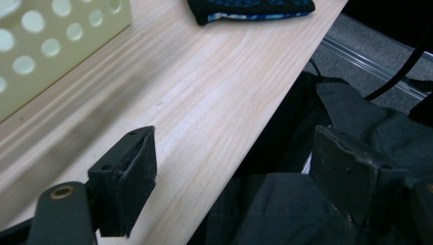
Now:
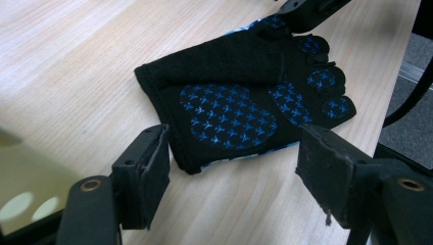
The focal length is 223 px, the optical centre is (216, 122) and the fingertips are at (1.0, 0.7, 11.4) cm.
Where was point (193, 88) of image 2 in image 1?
out of view
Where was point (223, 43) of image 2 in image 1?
out of view
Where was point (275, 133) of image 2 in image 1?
[258, 5]
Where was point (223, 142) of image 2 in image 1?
[224, 3]
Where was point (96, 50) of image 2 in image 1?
out of view
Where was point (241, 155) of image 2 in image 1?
[235, 13]
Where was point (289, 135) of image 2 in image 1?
[267, 8]
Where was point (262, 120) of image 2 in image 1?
out of view
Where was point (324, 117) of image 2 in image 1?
[291, 4]
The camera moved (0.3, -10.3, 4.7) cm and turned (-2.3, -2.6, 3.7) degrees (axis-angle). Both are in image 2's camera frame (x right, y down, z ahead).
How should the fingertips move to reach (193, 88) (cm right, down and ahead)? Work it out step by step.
In image 1: out of view, so can't triangulate
Estimated depth ≈ 12.3 cm
Right of the camera = (x - centre x) · depth / focal length = (193 - 216) · 12.3 / 223 = -1.3 cm
Down from the camera = (y - centre y) · depth / focal length = (88 - 122) · 12.3 / 223 = -1.9 cm
From the fingertips = (right, down, depth) - fingertips = (-1.3, -1.9, 12.3) - (1.0, 0.7, 11.4) = (-2.3, -2.6, 0.9) cm
Between the fingers? no
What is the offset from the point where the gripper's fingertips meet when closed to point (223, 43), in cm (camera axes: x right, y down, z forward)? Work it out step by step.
In image 1: out of view, so can't triangulate
Estimated depth ≈ 13.4 cm
Right of the camera = (x - centre x) · depth / focal length = (223 - 216) · 13.4 / 223 = 0.4 cm
Down from the camera = (y - centre y) · depth / focal length = (43 - 122) · 13.4 / 223 = -4.7 cm
From the fingertips = (right, down, depth) - fingertips = (0.4, -4.7, 13.4) - (1.0, 0.7, 11.4) = (-0.6, -5.4, 2.0) cm
Between the fingers? no
